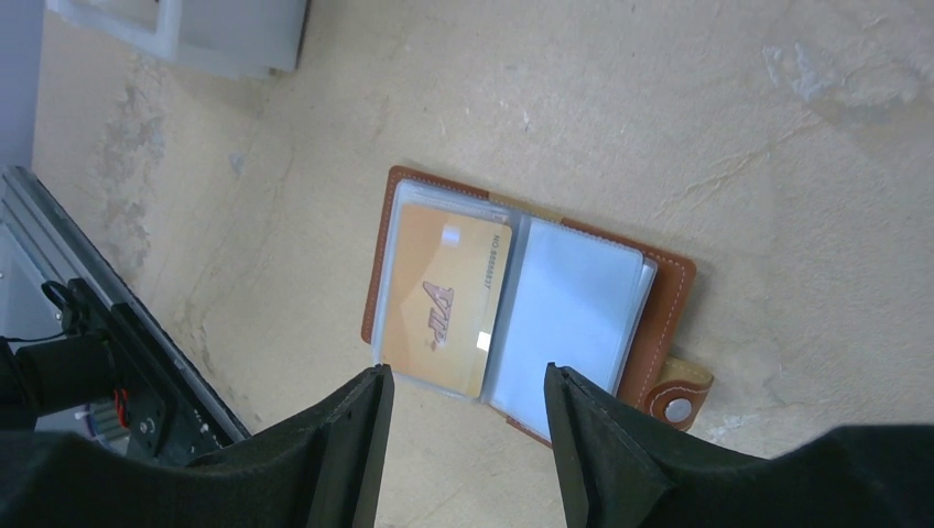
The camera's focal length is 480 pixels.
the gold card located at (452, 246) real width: 5.4 centimetres
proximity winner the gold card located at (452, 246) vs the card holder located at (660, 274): the card holder
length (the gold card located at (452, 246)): 8.3 centimetres
